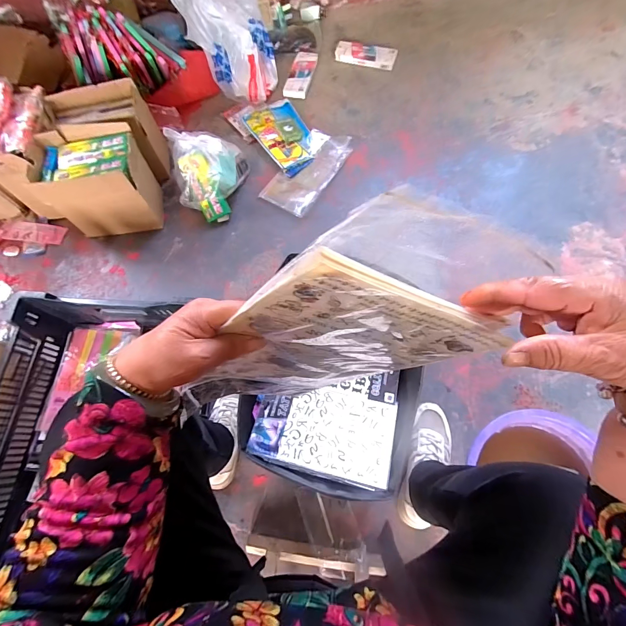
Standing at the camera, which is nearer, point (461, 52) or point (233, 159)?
point (233, 159)

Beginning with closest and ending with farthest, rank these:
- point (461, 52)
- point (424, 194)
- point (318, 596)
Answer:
point (318, 596)
point (424, 194)
point (461, 52)

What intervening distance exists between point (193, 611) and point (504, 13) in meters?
1.982

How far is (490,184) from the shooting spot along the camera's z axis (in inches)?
41.61

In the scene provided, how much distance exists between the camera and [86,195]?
0.840 meters

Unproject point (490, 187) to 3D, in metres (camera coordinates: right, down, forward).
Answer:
(0.554, -0.392, 1.051)

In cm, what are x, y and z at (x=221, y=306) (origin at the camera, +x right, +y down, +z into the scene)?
(-7.3, -0.5, 26.9)

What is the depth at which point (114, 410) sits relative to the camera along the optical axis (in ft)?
0.835

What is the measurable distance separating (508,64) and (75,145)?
1489 mm

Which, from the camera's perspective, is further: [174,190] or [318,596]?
[174,190]

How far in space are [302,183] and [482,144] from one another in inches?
24.19

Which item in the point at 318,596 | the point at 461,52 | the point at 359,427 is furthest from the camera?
the point at 461,52

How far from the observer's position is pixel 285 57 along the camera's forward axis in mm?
1212

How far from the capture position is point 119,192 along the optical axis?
824 millimetres

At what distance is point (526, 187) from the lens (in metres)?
1.044

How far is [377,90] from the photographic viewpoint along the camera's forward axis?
1186 mm

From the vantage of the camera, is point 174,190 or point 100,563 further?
point 174,190

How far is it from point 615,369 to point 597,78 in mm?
1546

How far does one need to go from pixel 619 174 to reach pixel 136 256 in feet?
4.781

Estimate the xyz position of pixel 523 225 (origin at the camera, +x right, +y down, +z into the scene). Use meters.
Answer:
(0.593, -0.247, 0.948)

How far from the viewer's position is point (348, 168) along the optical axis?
100.8cm

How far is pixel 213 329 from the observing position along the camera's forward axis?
26.8 centimetres

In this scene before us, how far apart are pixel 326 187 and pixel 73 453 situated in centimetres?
91.6
